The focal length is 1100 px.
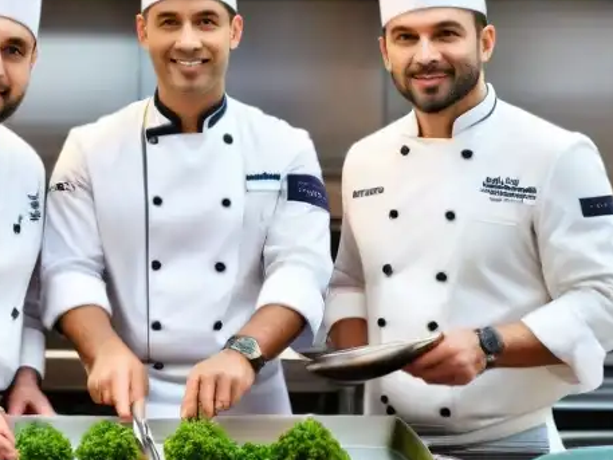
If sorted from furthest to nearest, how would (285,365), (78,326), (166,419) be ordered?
(285,365), (78,326), (166,419)

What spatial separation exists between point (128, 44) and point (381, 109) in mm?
951

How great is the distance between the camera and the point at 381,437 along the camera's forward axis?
1.83 m

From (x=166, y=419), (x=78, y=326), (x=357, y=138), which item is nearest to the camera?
(x=166, y=419)

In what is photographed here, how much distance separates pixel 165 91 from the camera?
2.31 meters

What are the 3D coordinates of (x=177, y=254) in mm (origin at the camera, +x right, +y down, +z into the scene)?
(-273, 52, 2336)

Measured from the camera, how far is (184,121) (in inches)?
92.8

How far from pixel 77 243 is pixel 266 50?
1842mm

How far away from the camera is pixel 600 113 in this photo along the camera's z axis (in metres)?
4.17

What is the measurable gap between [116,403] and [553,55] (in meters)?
2.69

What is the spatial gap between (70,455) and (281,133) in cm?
105

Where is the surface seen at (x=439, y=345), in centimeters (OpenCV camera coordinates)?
(23, 20, 200)

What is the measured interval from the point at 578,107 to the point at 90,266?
2402 mm

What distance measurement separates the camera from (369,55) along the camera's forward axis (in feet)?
13.2

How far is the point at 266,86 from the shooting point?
13.2ft

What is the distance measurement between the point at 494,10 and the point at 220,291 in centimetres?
216

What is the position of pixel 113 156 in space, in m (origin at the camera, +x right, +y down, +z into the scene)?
(-0.42, -0.16, 2.35)

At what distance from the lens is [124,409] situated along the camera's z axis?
1.89m

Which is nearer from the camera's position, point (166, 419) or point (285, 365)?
point (166, 419)

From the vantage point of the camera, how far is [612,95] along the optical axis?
13.7 ft

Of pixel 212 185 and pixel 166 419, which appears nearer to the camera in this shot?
pixel 166 419

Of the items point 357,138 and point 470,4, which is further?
point 357,138

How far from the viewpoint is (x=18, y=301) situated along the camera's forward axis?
2176mm
